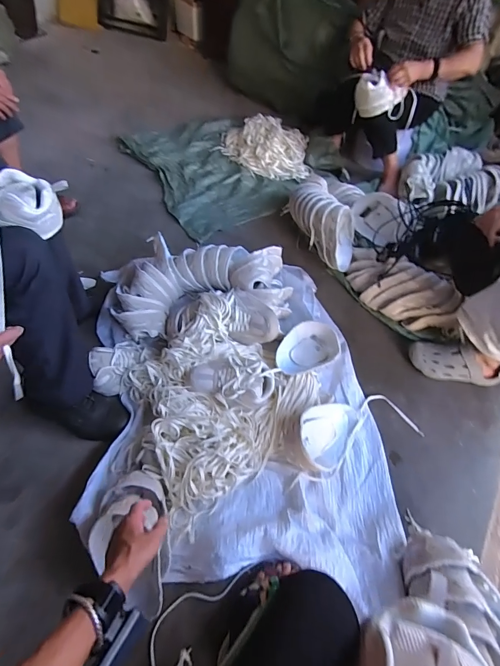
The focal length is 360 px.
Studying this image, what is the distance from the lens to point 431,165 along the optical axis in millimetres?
1518

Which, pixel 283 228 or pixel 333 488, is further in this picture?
pixel 283 228

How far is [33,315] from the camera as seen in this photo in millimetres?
664

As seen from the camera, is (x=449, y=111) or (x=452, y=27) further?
(x=449, y=111)

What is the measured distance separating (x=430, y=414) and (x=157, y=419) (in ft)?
2.41

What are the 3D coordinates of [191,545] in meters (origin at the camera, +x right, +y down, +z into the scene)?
(-0.129, 0.464, 0.777)

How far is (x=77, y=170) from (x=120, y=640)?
6.086 feet

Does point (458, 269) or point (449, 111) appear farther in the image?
point (449, 111)

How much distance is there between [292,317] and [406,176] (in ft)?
2.88

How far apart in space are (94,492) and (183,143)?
1.73 metres

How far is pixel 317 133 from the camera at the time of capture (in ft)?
5.59

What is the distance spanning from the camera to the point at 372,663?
342 mm

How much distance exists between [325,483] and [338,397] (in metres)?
0.24

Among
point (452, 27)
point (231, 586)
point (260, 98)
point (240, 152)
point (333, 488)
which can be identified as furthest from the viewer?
point (260, 98)

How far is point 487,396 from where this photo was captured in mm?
1026

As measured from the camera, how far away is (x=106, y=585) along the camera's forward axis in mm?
398

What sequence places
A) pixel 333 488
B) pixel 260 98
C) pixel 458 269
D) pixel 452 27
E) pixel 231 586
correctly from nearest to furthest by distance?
pixel 231 586
pixel 333 488
pixel 458 269
pixel 452 27
pixel 260 98

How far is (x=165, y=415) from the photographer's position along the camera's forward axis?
85.9 centimetres

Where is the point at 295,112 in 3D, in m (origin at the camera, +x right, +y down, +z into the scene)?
(0.255, -1.241, 2.007)

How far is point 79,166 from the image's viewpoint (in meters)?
1.73

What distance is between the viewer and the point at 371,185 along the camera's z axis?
1.63 metres

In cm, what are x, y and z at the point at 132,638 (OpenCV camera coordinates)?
(-13.3, 34.7, 40.4)

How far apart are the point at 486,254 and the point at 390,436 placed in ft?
1.76
